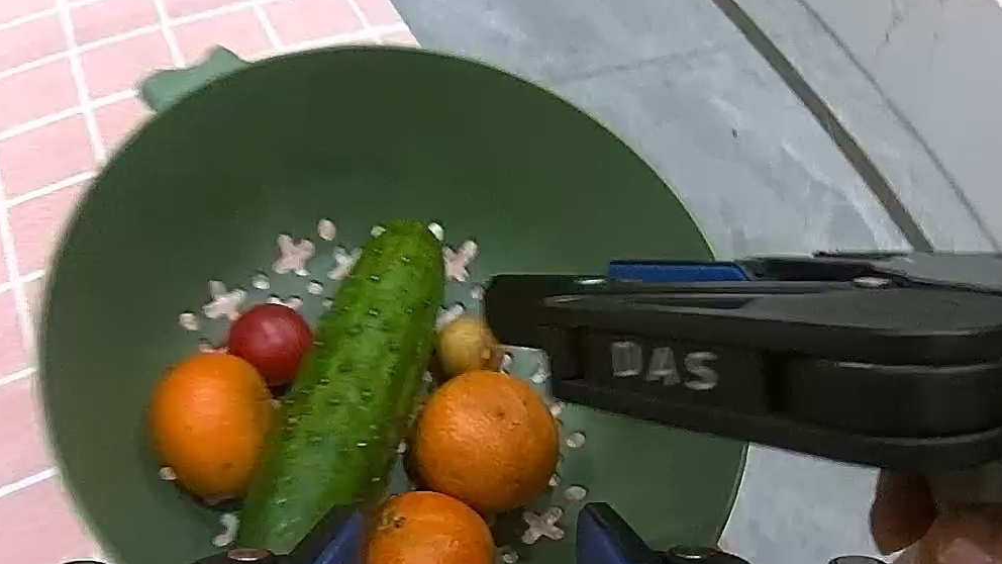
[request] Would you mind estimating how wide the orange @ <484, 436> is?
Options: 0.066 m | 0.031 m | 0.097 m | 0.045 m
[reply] 0.045 m
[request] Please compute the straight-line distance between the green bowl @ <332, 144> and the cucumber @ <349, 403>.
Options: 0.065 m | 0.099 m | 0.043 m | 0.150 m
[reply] 0.099 m
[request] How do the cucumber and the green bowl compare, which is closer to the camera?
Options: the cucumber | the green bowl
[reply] the cucumber
